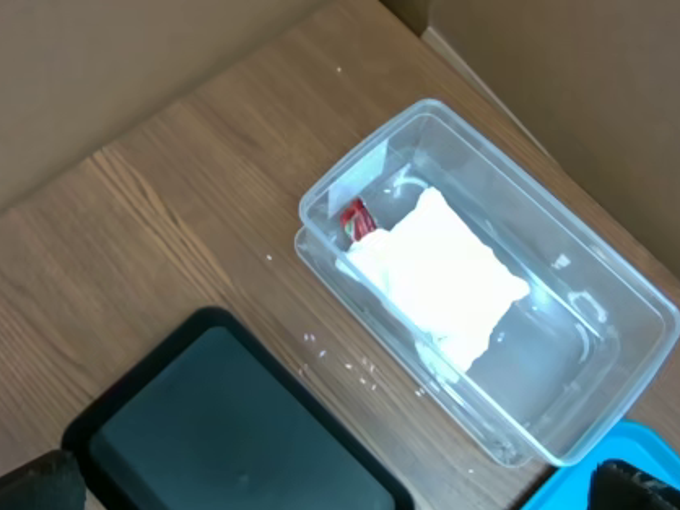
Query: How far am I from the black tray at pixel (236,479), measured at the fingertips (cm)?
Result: ~41.9 centimetres.
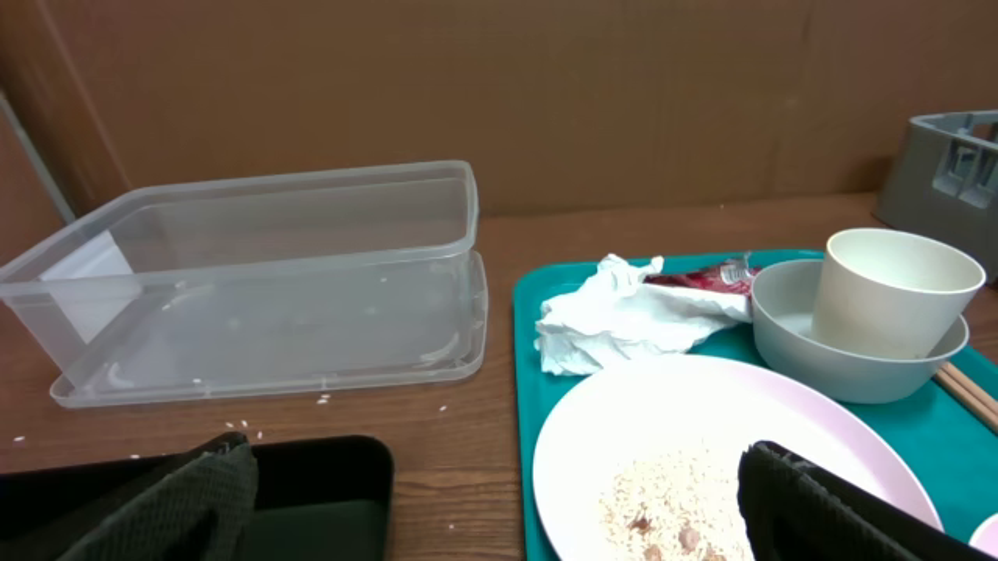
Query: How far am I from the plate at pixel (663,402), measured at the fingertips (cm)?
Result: ~24.6 centimetres.
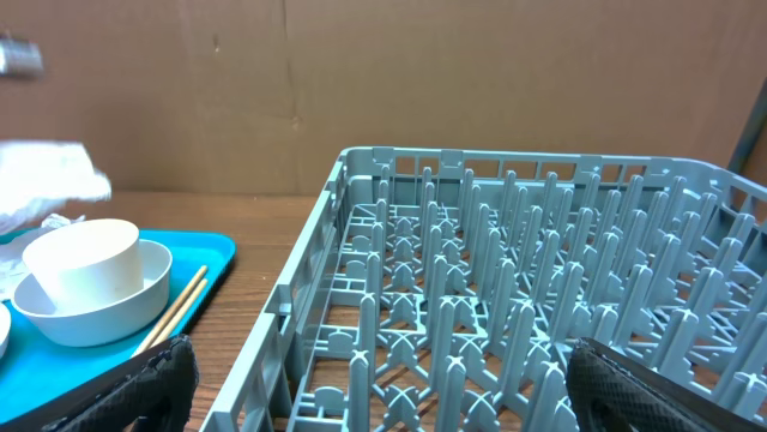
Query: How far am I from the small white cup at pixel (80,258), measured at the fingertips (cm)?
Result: ~31.8 centimetres.
